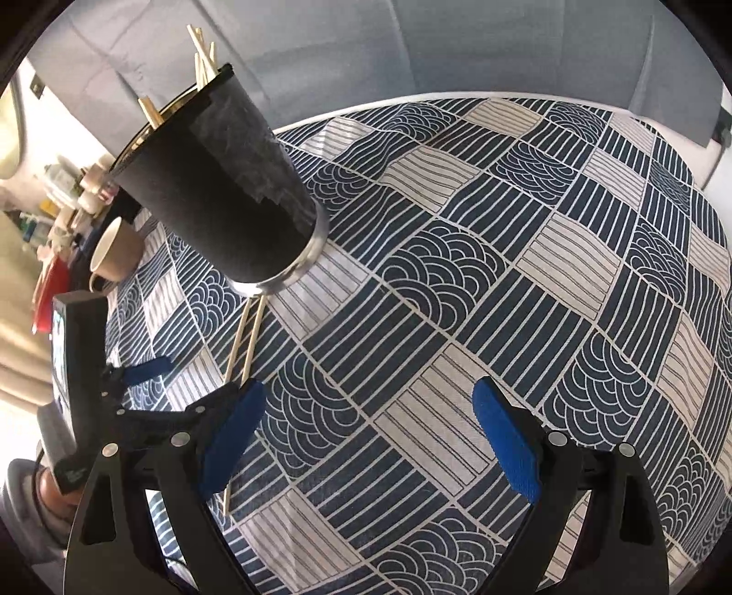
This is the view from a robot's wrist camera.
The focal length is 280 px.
[INFO] range the spot at pixel (176,253) to the tumbler @ (219,182) (mm): 252
[INFO] deeper object, the spot at pixel (333,96) vs the tumbler @ (219,182): spot at pixel (333,96)
[INFO] deeper object, the spot at pixel (473,454) vs the spot at pixel (176,253): spot at pixel (176,253)
